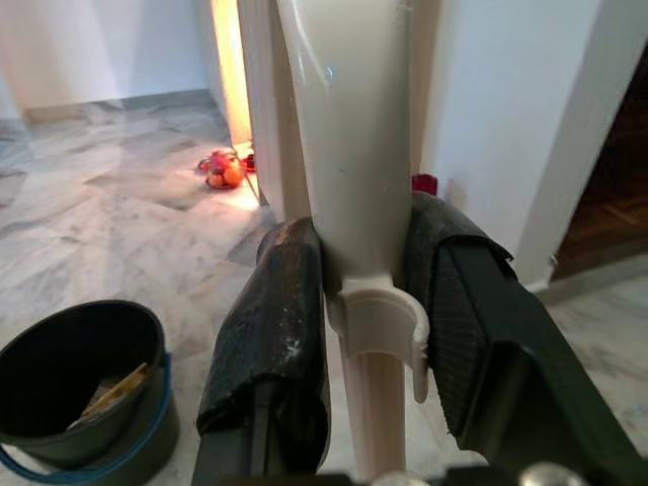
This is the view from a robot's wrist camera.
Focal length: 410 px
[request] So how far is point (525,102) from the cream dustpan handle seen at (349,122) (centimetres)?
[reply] About 96.8 centimetres.
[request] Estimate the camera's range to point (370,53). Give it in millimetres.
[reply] Roughly 67 millimetres.
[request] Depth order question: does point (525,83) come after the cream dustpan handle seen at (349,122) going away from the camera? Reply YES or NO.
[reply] YES.
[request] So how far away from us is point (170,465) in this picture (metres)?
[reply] 0.846 metres from the camera.
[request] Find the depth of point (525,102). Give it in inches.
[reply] It's roughly 35.1 inches from the lens.
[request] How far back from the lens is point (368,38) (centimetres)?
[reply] Looks like 6.5 centimetres.
